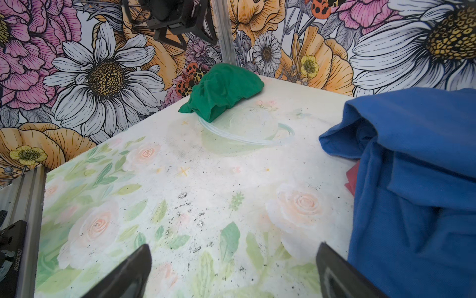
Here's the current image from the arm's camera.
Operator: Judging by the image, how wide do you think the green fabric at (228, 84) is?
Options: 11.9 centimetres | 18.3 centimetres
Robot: 11.9 centimetres
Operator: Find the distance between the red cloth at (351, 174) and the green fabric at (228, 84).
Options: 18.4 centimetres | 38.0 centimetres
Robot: 38.0 centimetres
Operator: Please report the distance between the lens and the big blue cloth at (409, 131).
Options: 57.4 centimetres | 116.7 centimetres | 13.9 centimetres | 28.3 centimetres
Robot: 13.9 centimetres
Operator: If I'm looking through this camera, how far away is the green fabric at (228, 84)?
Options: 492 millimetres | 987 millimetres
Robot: 492 millimetres
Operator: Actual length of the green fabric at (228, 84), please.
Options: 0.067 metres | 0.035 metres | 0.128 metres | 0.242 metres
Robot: 0.242 metres
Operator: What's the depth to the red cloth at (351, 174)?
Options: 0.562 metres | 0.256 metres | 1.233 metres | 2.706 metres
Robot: 0.256 metres
